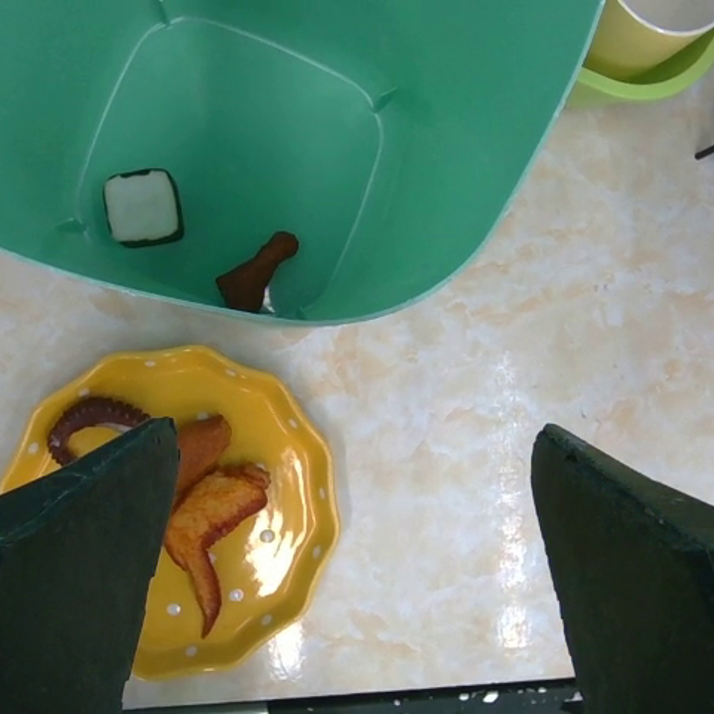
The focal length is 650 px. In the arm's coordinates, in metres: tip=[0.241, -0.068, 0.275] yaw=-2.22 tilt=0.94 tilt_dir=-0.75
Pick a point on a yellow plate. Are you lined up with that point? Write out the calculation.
Yellow plate: at (182, 383)
Where the gripper would land if lowered straight down: (294, 413)
Error right in the picture ≈ -0.068 m
Error up in the picture ≈ 0.018 m
Picture right, in the arm's axes = (cos(yaw), sin(yaw)) = (cos(-2.22), sin(-2.22)) = (-0.605, -0.797)
Picture up, in the arm's axes = (-sin(yaw), cos(yaw)) = (0.797, -0.605)
Move = error right × picture right + error up × picture up = -0.068 × (-0.605, -0.797) + 0.018 × (0.797, -0.605) = (0.055, 0.043) m
New position = tip + move = (0.241, -0.068) + (0.055, 0.043) = (0.296, -0.025) m
Distance to move = √(0.055² + 0.043²) = 0.070 m
Lined up (within 0.02 m)? 0.070 ≥ 0.02, so no
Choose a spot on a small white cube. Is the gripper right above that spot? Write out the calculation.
Small white cube: at (142, 197)
Where the gripper would land if lowered straight down: (294, 413)
Error right in the picture ≈ -0.091 m
Error up in the picture ≈ 0.126 m
Picture right, in the arm's axes = (cos(yaw), sin(yaw)) = (cos(-2.22), sin(-2.22)) = (-0.605, -0.797)
Picture up, in the arm's axes = (-sin(yaw), cos(yaw)) = (0.797, -0.605)
Move = error right × picture right + error up × picture up = -0.091 × (-0.605, -0.797) + 0.126 × (0.797, -0.605) = (0.155, -0.004) m
New position = tip + move = (0.241, -0.068) + (0.155, -0.004) = (0.396, -0.072) m
Distance to move = √(0.155² + (-0.004)²) = 0.155 m
Lined up (within 0.02 m)? 0.155 ≥ 0.02, so no
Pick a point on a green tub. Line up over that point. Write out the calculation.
Green tub: at (339, 118)
Where the gripper would land if lowered straight down: (294, 413)
Error right in the picture ≈ 0.028 m
Error up in the picture ≈ 0.190 m
Picture right, in the arm's axes = (cos(yaw), sin(yaw)) = (cos(-2.22), sin(-2.22)) = (-0.605, -0.797)
Picture up, in the arm's axes = (-sin(yaw), cos(yaw)) = (0.797, -0.605)
Move = error right × picture right + error up × picture up = 0.028 × (-0.605, -0.797) + 0.190 × (0.797, -0.605) = (0.134, -0.137) m
New position = tip + move = (0.241, -0.068) + (0.134, -0.137) = (0.375, -0.205) m
Distance to move = √(0.134² + (-0.137)²) = 0.192 m
Lined up before the move (within 0.02 m)? 0.192 ≥ 0.02, so no
